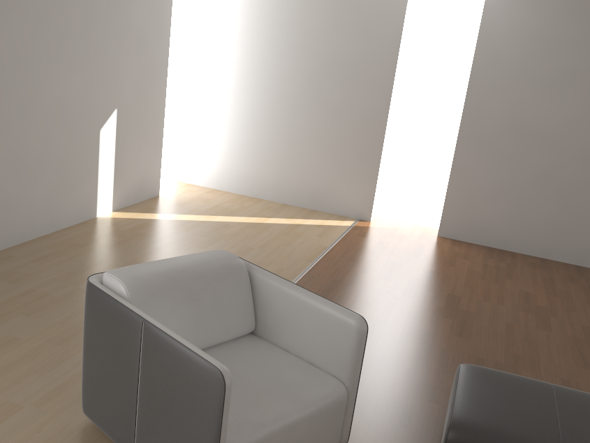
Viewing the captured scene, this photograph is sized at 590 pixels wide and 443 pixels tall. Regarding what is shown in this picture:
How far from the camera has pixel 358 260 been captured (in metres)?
5.23

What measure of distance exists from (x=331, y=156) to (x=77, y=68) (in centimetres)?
269

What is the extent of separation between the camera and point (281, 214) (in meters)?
6.33

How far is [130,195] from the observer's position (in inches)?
233

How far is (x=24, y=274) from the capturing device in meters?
4.07

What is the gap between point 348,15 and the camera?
20.0 ft

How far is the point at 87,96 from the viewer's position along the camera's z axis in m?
4.99

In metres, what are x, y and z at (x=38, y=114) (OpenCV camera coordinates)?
(-1.86, -0.77, 4.50)

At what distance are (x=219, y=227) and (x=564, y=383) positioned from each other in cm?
317

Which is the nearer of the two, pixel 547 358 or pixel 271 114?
pixel 547 358

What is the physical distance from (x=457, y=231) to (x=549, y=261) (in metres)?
0.90

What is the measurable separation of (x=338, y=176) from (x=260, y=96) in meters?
1.19

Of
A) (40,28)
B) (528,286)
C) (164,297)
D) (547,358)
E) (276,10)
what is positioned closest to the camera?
(164,297)

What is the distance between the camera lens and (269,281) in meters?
2.78

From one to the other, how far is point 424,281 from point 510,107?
204cm

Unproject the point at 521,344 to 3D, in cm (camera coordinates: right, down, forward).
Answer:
(148, 80, 401)

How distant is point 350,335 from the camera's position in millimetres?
2483

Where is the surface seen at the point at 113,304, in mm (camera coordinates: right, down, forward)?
(-688, 316, 2352)

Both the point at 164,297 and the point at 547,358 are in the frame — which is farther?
the point at 547,358

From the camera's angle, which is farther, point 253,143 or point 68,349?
point 253,143

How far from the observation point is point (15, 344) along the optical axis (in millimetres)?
3217

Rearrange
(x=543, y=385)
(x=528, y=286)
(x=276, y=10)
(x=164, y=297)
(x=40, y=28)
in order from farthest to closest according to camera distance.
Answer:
(x=276, y=10) → (x=528, y=286) → (x=40, y=28) → (x=543, y=385) → (x=164, y=297)

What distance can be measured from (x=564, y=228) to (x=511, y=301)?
1555 mm
